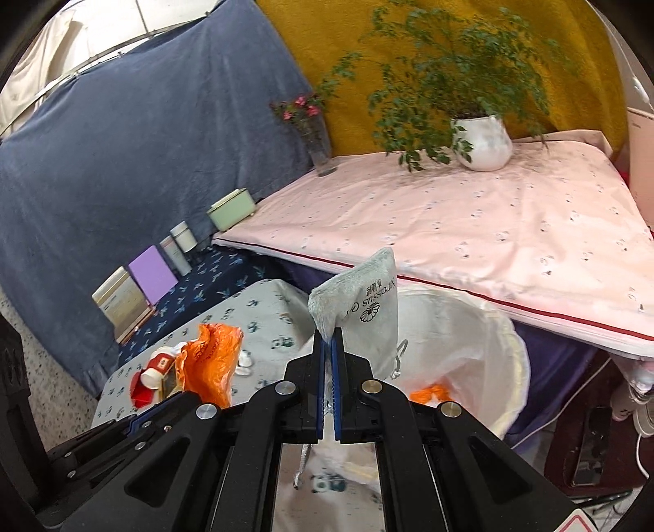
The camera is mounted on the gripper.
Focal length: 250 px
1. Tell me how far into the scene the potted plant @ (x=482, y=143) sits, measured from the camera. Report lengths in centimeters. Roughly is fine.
Approximately 44 centimeters
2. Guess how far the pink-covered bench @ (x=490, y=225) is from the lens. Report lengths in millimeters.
Approximately 332 millimeters
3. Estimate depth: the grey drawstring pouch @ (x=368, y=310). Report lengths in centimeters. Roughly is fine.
Approximately 14 centimeters
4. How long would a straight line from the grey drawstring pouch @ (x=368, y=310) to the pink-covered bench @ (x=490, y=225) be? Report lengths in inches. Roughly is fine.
Approximately 12 inches
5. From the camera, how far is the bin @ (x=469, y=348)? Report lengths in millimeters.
Approximately 299 millimeters
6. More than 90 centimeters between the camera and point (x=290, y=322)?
Nope
